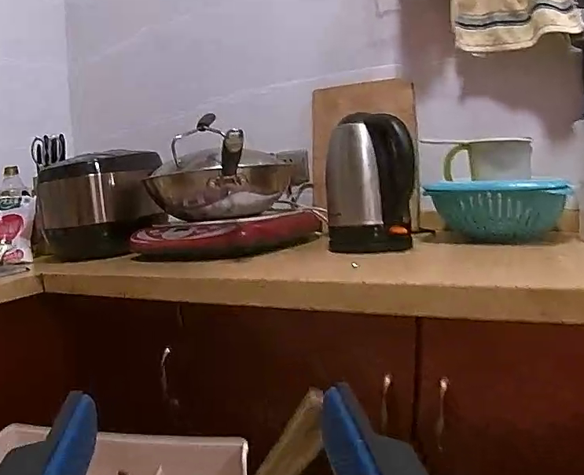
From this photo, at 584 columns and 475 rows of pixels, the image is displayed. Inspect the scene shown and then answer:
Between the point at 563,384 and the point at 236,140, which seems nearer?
the point at 563,384

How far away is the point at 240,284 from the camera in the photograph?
646 mm

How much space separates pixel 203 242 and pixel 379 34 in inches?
26.59

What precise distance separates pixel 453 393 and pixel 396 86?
0.748 m

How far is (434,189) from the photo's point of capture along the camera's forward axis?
81.3cm

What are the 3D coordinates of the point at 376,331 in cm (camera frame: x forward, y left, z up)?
(57.9, -10.6, -11.3)

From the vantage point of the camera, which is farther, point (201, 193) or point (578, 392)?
point (201, 193)

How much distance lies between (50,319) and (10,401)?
0.190 metres

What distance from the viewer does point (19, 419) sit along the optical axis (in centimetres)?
78.7

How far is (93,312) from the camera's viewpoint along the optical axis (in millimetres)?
813

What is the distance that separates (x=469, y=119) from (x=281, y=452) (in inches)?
38.74

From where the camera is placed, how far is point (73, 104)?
157.7cm

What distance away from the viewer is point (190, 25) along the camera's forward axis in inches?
51.48

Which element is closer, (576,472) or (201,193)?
(576,472)

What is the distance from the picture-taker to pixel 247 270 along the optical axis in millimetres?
709

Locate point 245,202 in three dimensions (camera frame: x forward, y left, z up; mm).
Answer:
(913, 87, 67)

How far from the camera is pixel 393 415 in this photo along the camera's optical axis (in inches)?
22.79

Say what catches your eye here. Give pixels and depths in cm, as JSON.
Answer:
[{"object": "tan wooden counter", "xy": [401, 280], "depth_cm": 56.2}, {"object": "lidded steel wok", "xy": [220, 185], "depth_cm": 86.7}]
